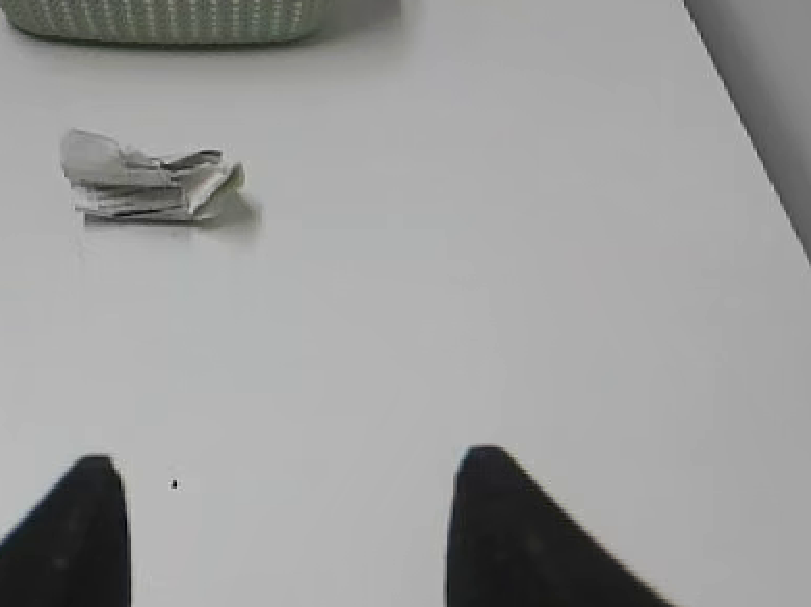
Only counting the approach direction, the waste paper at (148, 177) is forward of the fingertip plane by 0.320m.
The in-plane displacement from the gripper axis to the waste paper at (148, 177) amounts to 0.057m to the left and 0.050m down.
